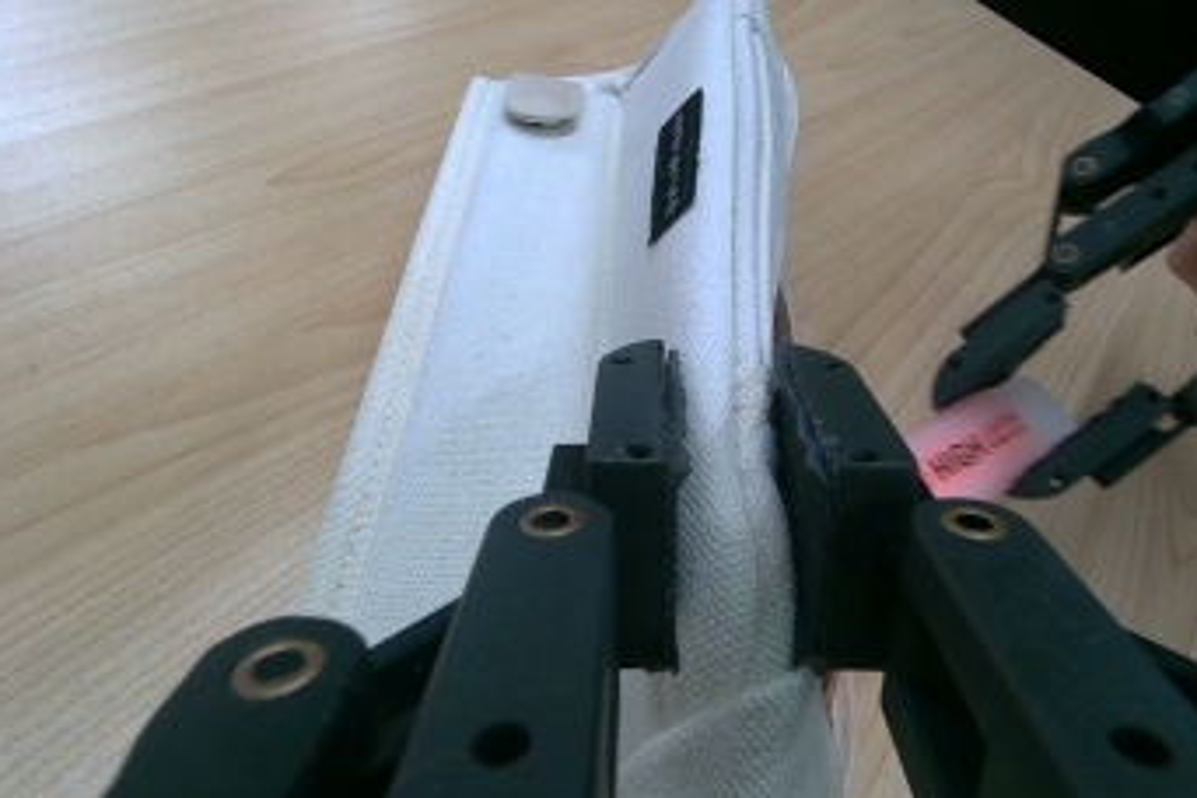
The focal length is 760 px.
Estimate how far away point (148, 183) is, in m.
0.215
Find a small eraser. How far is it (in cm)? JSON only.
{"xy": [999, 428], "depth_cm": 18.7}
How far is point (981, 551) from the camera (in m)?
0.071
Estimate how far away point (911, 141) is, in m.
0.363
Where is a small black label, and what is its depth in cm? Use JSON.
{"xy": [673, 183], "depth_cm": 16.8}
